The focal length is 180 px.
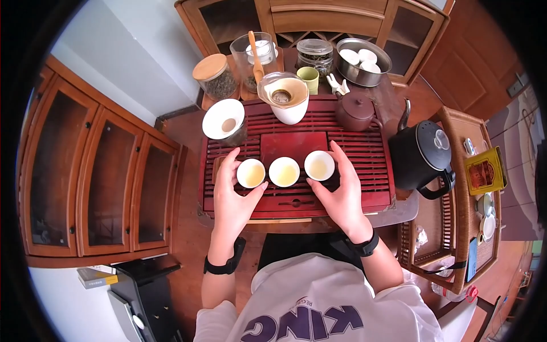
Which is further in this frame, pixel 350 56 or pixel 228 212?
pixel 350 56

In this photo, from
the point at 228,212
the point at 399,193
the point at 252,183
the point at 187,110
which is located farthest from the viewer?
the point at 187,110

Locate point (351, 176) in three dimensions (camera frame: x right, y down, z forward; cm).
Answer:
(11.2, -1.2, 26.4)

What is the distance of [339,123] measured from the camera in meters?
0.34

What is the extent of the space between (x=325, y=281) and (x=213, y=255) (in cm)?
22.3

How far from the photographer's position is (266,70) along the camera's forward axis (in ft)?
1.44

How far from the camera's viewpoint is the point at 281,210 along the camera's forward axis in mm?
336

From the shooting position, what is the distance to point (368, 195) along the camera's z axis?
0.32 meters

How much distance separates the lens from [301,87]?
28.2 cm

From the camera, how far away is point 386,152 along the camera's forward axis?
0.33 meters

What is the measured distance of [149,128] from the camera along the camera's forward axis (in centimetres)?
78.4

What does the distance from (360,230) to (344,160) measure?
0.396 ft

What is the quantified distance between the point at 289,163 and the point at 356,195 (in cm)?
13.5

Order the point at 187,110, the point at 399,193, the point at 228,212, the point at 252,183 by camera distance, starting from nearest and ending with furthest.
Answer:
the point at 228,212 < the point at 252,183 < the point at 399,193 < the point at 187,110

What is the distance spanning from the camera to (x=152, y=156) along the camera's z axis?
134.1 centimetres

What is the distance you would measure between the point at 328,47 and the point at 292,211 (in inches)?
16.11

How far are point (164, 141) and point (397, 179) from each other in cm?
121.6

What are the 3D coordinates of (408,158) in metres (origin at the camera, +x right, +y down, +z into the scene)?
(0.298, -0.062, 0.327)

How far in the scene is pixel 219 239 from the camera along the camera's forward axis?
27.3 centimetres

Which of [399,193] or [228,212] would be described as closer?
[228,212]

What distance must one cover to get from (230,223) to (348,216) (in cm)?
19.3

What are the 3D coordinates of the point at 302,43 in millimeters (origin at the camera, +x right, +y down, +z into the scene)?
(56, -365, 344)
